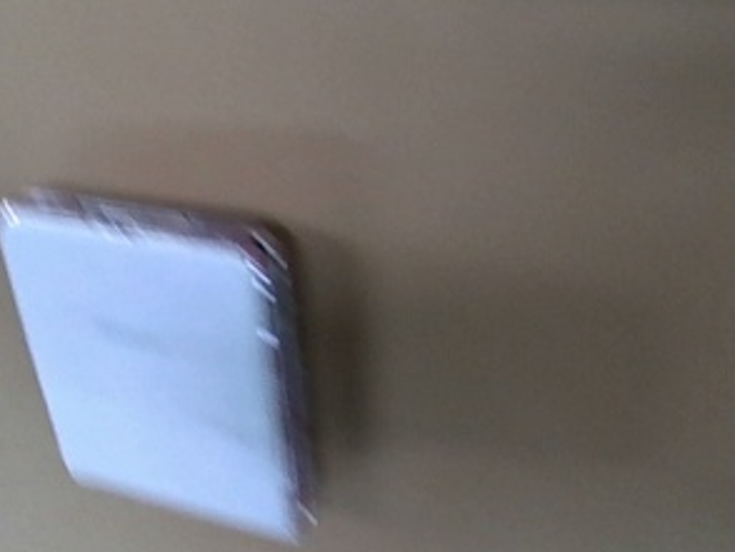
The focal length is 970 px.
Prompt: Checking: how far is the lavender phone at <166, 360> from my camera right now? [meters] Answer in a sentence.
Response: That's 0.236 metres.

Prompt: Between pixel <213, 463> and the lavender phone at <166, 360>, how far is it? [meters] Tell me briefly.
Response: Roughly 0.032 metres in a straight line.

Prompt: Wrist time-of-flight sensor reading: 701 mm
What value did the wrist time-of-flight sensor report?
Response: 701 mm

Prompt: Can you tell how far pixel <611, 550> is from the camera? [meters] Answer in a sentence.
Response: It's roughly 0.233 metres from the lens.

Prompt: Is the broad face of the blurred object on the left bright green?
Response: No, its broad face is a pale bluish-lavender colour.

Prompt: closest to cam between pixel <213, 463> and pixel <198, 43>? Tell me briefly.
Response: Pixel <198, 43>, by the look of it.

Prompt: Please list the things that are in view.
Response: A blurred, pale, flat object with rounded corners and darker edges is in view against a plain brown surface.

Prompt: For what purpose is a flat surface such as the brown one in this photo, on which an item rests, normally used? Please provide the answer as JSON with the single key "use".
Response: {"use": "supporting items placed on it"}

